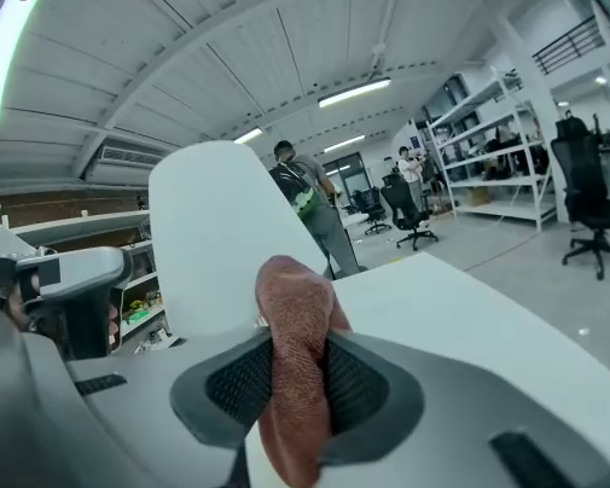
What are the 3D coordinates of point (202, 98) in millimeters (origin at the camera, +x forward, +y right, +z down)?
(1818, -1351, -1930)

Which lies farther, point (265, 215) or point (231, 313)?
point (265, 215)

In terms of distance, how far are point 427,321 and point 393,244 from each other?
10.094 feet

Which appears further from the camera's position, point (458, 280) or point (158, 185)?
point (458, 280)

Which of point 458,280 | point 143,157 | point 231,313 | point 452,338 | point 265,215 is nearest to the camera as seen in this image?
point 231,313

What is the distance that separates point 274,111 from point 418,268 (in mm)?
3365

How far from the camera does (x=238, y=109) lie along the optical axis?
7.813 ft

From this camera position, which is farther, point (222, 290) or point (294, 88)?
point (294, 88)

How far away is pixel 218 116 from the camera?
2.34m

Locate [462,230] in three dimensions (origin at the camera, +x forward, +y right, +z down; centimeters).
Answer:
(242.6, 252.6, -20.9)

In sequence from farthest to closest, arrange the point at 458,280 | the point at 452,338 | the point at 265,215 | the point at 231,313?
1. the point at 458,280
2. the point at 452,338
3. the point at 265,215
4. the point at 231,313

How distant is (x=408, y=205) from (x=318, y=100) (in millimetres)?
2078

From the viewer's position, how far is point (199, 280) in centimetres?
14.7

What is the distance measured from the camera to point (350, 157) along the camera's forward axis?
478.8cm

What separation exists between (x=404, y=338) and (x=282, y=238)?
0.32 m

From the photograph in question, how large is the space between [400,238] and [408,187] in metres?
1.23

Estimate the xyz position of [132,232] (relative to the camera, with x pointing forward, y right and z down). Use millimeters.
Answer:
(2238, -2750, -168)

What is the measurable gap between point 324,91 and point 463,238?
3.22m

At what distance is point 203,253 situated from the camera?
149mm

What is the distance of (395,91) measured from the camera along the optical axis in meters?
2.95

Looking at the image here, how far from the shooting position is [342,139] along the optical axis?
4.43 m

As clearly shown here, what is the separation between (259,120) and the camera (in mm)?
2811

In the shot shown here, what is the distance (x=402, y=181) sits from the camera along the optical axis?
90.41 inches
